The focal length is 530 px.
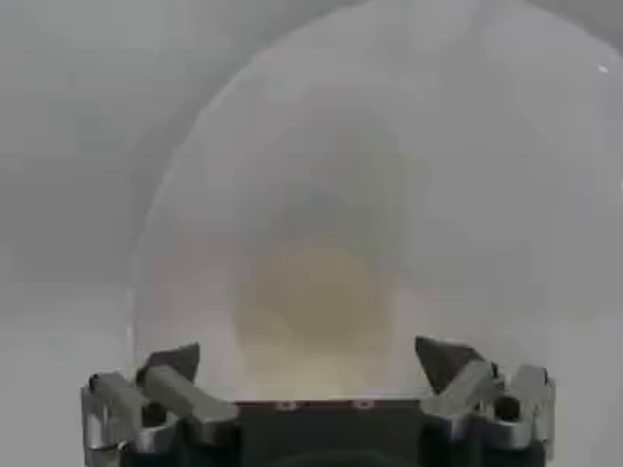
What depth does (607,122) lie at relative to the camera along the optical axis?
284 mm

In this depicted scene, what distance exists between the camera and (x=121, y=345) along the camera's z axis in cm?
25.8

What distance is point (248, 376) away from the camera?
265 millimetres

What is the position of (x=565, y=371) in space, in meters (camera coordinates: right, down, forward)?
(0.141, 0.077, 0.301)

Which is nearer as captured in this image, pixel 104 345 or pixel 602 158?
pixel 104 345

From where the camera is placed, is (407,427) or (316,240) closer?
(407,427)

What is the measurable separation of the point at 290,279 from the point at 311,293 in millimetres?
13

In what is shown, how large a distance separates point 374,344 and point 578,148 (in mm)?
150

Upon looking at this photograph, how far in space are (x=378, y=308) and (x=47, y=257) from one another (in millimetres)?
166

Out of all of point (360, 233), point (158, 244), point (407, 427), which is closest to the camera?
point (407, 427)

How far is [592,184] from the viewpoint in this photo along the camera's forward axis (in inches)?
11.46

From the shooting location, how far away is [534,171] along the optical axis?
0.286 meters

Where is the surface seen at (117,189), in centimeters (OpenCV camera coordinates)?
(-9.4, -2.1, 25.4)

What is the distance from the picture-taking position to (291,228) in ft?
0.870

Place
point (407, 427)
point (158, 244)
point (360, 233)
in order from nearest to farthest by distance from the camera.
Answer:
point (407, 427)
point (158, 244)
point (360, 233)

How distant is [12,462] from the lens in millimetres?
252

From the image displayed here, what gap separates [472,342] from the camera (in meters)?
0.288

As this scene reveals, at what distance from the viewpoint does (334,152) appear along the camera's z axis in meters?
0.266

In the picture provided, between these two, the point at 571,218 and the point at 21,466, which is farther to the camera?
the point at 571,218

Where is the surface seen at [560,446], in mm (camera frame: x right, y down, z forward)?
(140, 120, 304)

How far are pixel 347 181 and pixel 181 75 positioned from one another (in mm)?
97

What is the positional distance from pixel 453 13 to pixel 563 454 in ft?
0.811

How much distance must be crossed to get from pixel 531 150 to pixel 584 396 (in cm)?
14.2
